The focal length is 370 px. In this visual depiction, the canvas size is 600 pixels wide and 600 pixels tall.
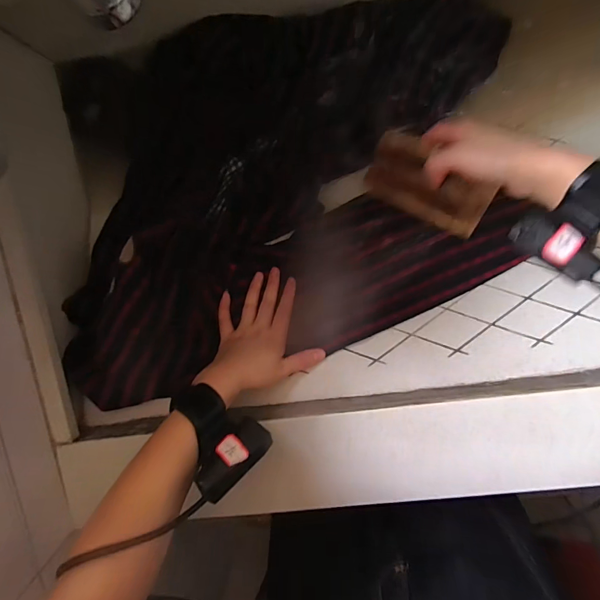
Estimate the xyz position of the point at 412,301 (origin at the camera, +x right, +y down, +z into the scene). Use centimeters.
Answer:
(13.2, 0.1, 43.7)

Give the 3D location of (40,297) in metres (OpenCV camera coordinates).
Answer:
(-0.274, -0.003, 0.393)

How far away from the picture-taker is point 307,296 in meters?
0.450

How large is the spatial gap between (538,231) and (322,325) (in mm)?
234

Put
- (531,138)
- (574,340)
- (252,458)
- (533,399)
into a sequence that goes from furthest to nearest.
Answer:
(531,138)
(574,340)
(533,399)
(252,458)

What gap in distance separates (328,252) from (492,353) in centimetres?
21.9

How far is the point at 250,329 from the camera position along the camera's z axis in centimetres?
43.5

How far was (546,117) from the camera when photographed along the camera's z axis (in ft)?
1.488

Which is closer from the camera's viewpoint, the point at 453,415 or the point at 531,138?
the point at 453,415

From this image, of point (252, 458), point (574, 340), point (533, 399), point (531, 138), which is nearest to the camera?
point (252, 458)

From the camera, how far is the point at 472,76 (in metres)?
0.457

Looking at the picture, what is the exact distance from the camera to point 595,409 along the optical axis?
364 mm

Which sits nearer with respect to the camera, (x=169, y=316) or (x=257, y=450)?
(x=257, y=450)

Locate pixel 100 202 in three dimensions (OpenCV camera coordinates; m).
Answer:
(-0.282, -0.138, 0.520)

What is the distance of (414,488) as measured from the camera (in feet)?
1.301

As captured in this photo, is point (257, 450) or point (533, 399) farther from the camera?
point (533, 399)

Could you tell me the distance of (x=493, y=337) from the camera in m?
0.418

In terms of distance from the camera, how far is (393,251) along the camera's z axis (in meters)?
0.457

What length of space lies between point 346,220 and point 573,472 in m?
0.355

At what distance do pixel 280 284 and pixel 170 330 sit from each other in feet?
0.453

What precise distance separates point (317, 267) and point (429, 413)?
0.204 meters

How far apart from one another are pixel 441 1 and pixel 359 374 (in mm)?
451

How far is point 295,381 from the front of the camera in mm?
429
